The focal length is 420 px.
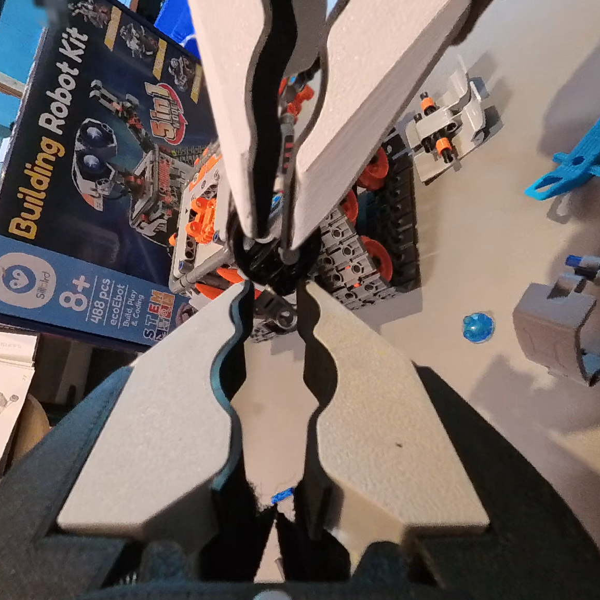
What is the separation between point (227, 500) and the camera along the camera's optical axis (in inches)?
2.71

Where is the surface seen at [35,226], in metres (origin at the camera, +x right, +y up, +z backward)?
(-0.215, 0.058, -0.330)

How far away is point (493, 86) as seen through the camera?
0.269 metres

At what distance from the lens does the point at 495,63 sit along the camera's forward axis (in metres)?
0.272

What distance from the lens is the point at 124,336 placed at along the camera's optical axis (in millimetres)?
366

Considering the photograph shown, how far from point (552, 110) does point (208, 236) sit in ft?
0.658

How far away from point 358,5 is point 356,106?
1.8cm

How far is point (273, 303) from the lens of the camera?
0.294 m

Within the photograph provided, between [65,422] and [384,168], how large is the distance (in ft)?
0.891

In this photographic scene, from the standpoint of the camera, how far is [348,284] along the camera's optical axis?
0.847ft

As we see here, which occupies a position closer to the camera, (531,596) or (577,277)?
(531,596)

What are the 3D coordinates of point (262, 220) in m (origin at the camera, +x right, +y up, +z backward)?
(-0.011, 0.021, -0.117)

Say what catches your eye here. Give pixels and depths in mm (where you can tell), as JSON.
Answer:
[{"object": "thin grey axle", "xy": [286, 153]}, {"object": "blue kit box", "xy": [81, 175], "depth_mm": 360}, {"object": "grey tracked robot model", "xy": [364, 231]}, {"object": "small black connector", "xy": [273, 311], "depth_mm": 300}, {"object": "grey-white subassembly", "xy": [453, 121], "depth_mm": 273}]

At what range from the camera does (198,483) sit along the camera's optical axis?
0.066 meters

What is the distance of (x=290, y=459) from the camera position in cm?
31.2

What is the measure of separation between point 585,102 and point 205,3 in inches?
8.16
